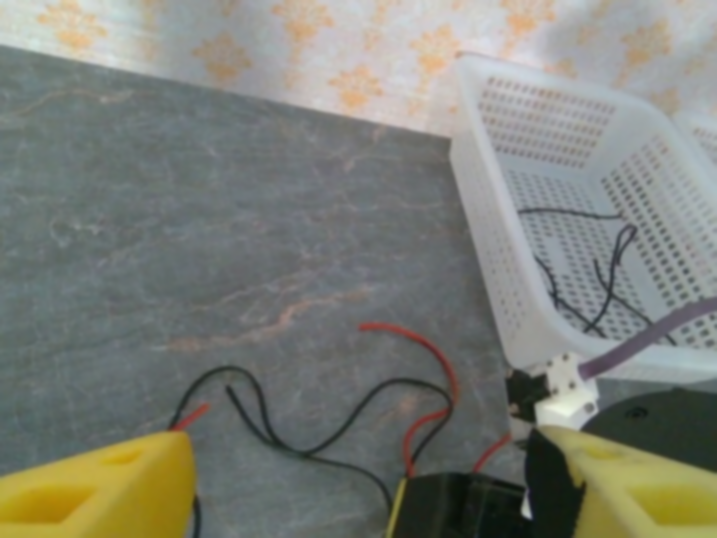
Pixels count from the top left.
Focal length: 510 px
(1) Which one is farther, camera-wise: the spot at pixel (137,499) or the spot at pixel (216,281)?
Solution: spot at pixel (216,281)
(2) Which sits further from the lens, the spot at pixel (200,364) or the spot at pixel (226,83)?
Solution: spot at pixel (226,83)
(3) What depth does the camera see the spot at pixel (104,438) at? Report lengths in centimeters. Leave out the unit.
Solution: 30.5
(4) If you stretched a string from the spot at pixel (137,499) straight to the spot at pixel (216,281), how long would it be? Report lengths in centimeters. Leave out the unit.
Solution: 33.4
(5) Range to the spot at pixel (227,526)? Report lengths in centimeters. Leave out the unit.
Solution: 29.7
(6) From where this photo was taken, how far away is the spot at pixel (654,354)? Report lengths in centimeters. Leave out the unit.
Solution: 33.2
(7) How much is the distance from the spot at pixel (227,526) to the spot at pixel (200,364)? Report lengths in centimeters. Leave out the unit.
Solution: 10.7
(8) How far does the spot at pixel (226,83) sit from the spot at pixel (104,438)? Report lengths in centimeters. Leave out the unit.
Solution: 38.2
